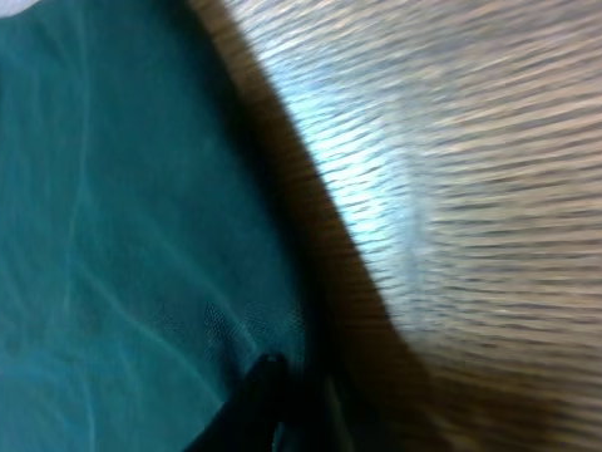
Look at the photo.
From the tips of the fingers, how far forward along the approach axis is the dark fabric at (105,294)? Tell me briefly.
I'd say 4.5 cm.
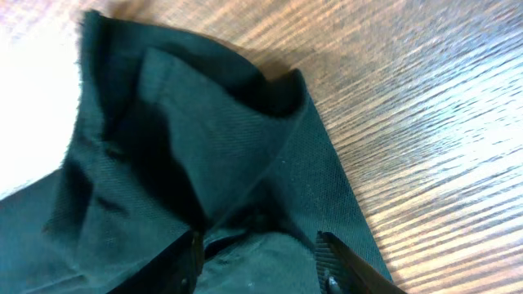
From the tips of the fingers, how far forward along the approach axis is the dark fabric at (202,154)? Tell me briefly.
I'd say 2.9 cm.
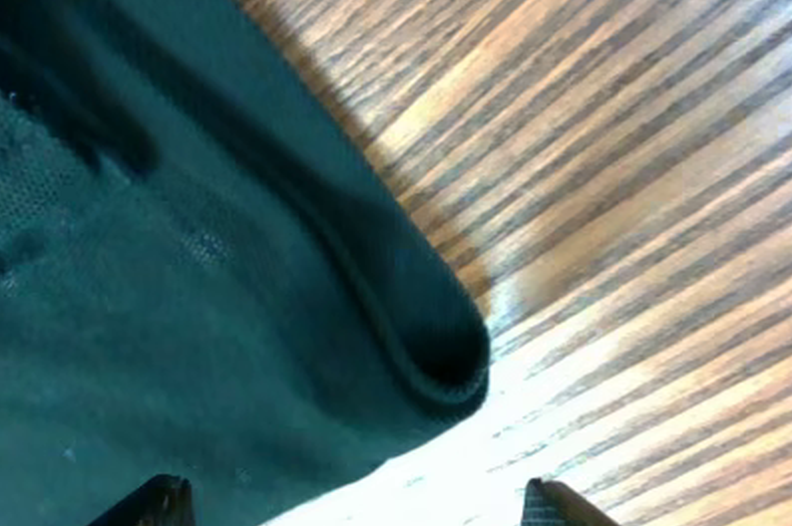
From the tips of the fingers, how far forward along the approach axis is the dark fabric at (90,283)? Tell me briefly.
I'd say 2.7 cm.
